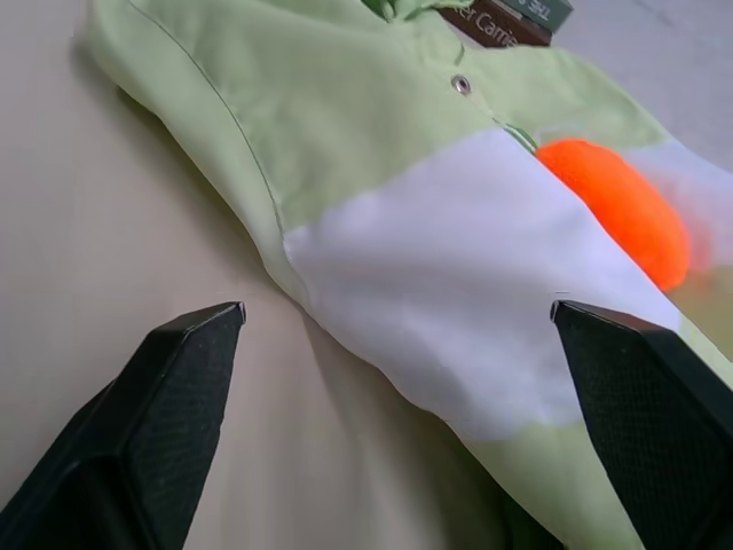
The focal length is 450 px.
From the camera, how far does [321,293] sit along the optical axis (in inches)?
5.60

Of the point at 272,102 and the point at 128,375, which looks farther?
the point at 272,102

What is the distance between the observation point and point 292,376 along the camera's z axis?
14.8cm

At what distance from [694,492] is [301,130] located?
14.1 cm

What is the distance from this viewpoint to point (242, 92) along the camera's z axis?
16.6 cm

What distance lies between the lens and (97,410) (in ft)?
0.198

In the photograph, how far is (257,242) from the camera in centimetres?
14.8

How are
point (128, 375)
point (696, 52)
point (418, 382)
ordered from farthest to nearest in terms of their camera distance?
point (696, 52), point (418, 382), point (128, 375)

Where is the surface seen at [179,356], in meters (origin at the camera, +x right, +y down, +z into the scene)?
(-0.028, 0.013, 0.071)

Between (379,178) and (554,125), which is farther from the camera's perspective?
(554,125)

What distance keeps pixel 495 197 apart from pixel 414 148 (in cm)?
3.3

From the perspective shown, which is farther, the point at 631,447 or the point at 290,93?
the point at 290,93

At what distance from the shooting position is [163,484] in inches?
2.52

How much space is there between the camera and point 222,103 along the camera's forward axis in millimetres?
164

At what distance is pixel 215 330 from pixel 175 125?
0.104 metres

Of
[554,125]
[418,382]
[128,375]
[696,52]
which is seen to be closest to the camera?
[128,375]

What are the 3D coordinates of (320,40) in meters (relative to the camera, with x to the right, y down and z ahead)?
(-0.015, -0.088, 0.169)

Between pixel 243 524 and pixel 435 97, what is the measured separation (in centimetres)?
14.5

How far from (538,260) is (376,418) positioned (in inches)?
2.87

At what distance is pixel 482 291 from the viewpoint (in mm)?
123

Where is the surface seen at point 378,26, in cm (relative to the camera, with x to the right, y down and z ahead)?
(0.7, -9.8, 17.9)

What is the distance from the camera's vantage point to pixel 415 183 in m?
0.143
